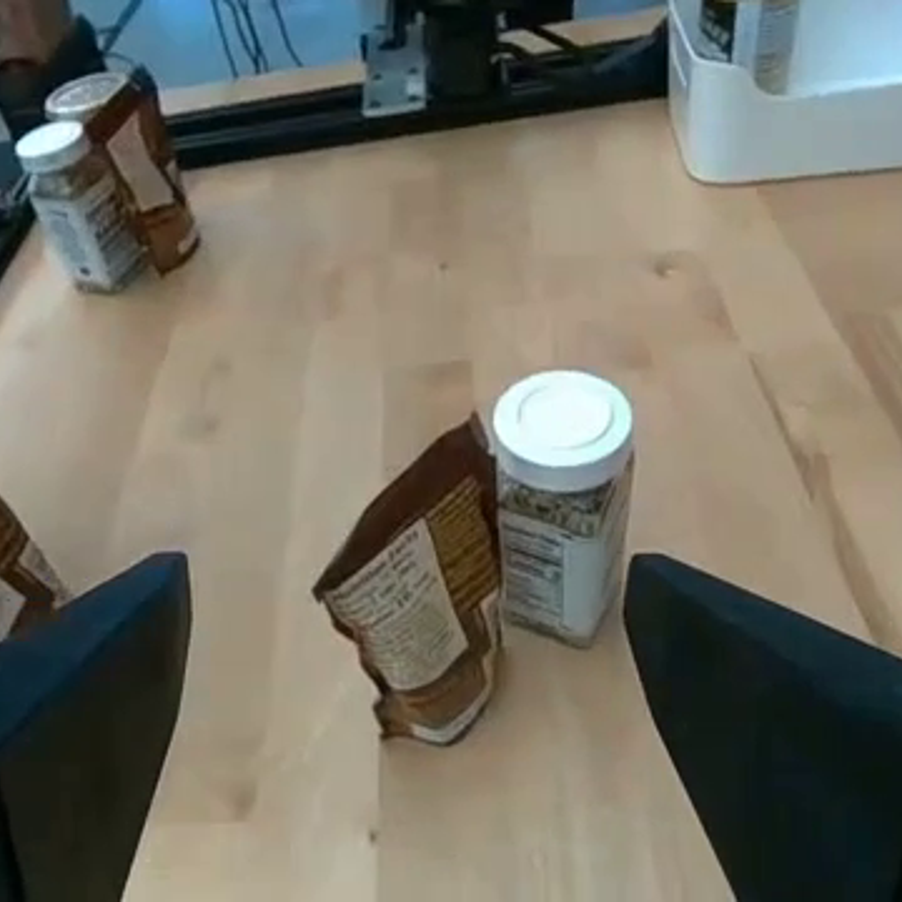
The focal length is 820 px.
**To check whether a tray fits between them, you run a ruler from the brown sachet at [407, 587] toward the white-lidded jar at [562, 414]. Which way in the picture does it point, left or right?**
right

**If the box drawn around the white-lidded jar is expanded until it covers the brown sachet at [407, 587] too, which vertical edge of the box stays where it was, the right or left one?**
right

